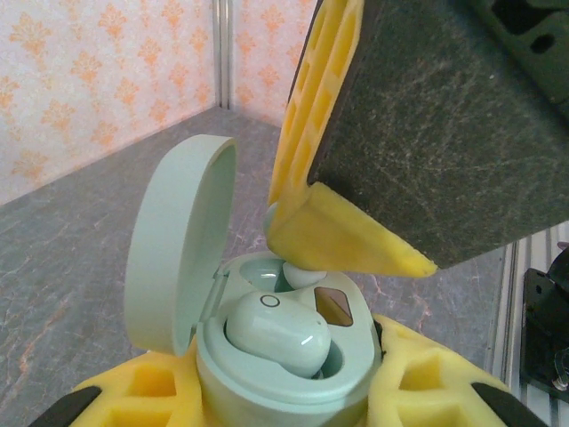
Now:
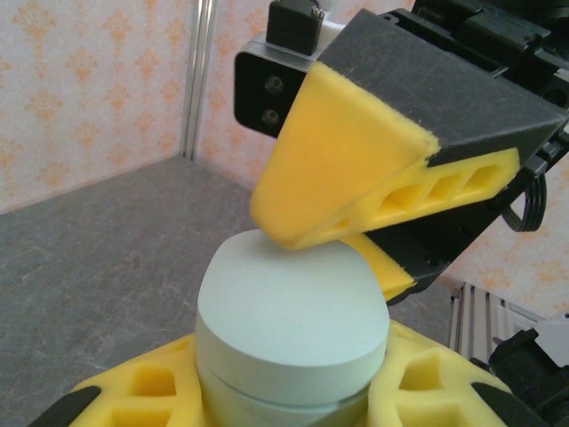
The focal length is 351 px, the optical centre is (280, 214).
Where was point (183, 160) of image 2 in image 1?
[220, 110]
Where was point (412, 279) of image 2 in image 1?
moved
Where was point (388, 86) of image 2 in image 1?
moved
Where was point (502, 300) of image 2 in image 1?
hidden
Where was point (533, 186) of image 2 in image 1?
moved
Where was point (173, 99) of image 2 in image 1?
[203, 48]
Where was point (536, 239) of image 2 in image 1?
out of view
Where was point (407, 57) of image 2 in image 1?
moved
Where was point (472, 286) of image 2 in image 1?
hidden
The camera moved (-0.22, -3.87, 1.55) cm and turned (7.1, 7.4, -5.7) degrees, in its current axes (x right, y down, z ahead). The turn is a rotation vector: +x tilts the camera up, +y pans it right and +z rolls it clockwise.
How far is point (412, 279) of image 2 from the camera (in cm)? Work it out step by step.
Same point in image 1: it moved, so can't triangulate
Depth by eye ≈ 13.2 cm
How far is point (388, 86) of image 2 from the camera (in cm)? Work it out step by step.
Same point in image 1: it moved, so can't triangulate
Depth by eye ≈ 7.3 cm
